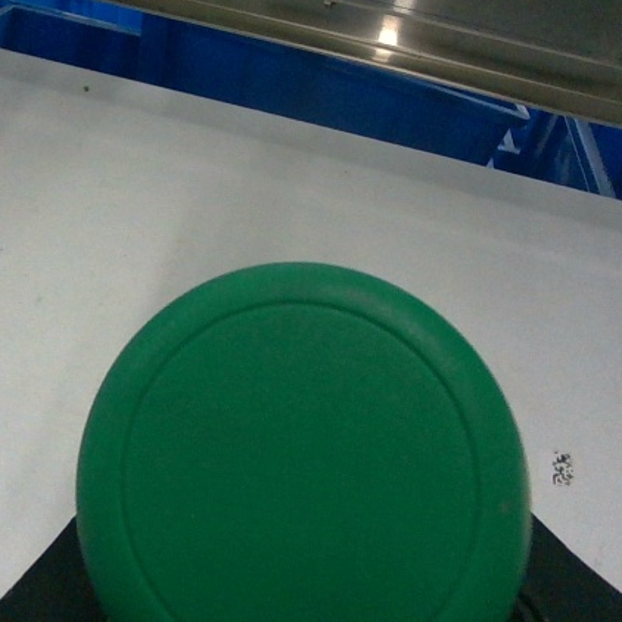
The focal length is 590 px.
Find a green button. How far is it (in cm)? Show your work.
Location: (305, 453)
Endpoints: (81, 442), (521, 442)
Size in pixels = 521 - 81 = 440 px
Actual size ≈ 5.0 cm
Distance = focal length · actual size / size in pixels = 590 · 5.0 / 440 = 6.7 cm
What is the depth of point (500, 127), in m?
0.711
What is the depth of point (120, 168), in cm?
40.2
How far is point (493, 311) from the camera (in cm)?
36.3
